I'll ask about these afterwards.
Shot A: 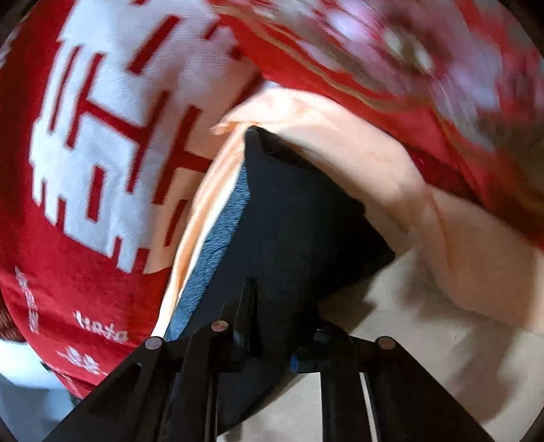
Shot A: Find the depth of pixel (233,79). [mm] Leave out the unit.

201

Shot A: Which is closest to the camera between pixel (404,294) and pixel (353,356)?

pixel (353,356)

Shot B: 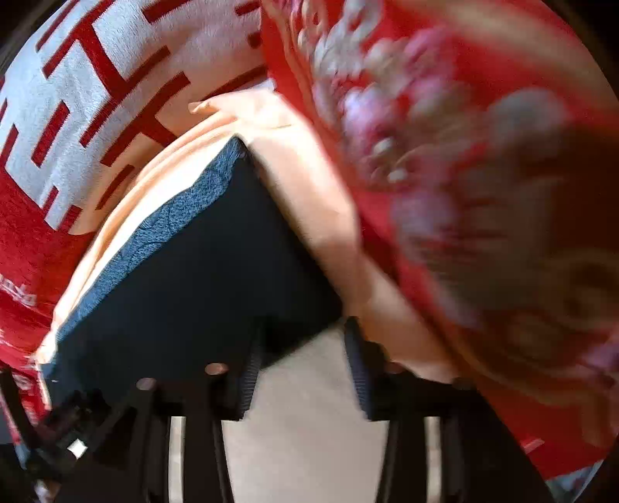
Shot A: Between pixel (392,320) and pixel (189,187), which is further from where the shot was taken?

pixel (189,187)

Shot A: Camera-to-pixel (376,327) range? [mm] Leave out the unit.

129

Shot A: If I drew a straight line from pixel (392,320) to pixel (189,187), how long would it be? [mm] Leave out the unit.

251

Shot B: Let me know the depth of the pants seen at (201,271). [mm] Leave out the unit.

175

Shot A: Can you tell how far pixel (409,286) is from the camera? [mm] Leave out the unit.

120

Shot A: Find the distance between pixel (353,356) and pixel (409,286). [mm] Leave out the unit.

91

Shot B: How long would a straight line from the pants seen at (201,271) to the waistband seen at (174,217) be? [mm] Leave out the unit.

56

